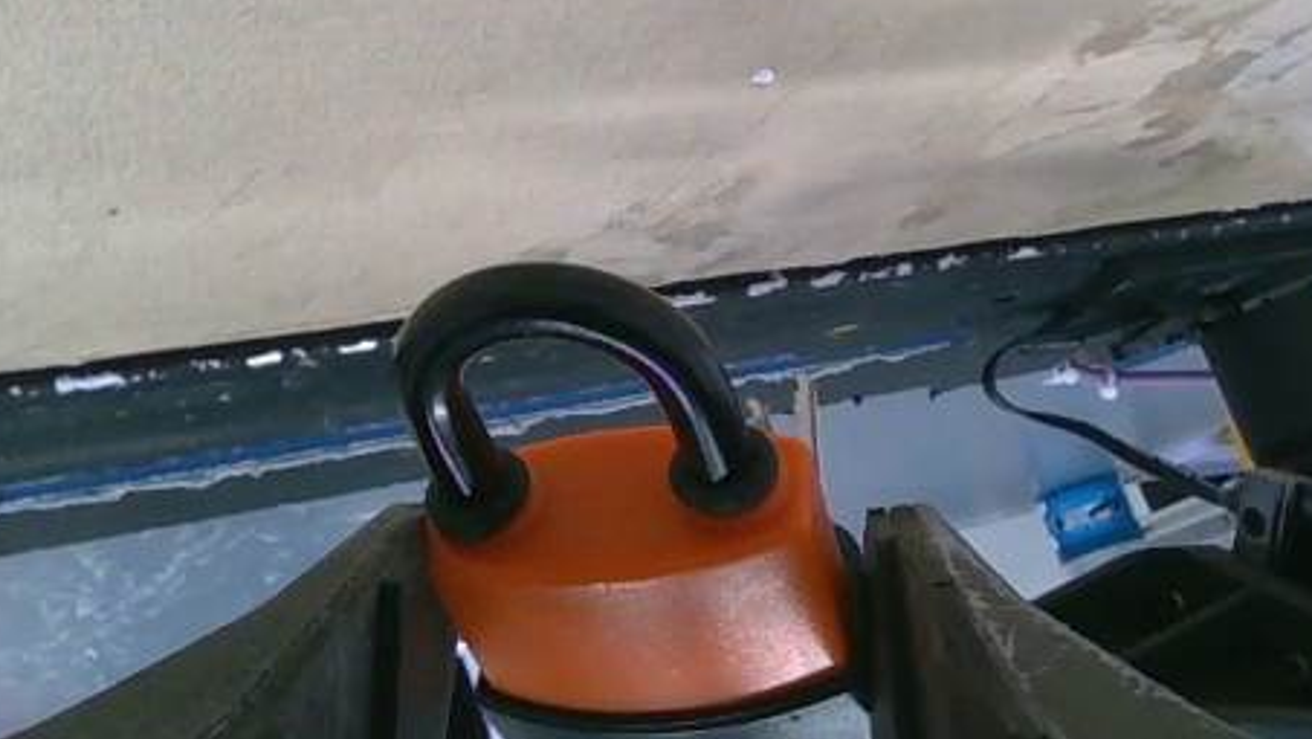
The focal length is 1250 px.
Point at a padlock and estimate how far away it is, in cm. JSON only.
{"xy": [638, 546], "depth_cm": 12.0}
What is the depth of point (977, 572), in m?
0.11
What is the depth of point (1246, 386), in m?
0.46
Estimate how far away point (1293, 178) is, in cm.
39.5
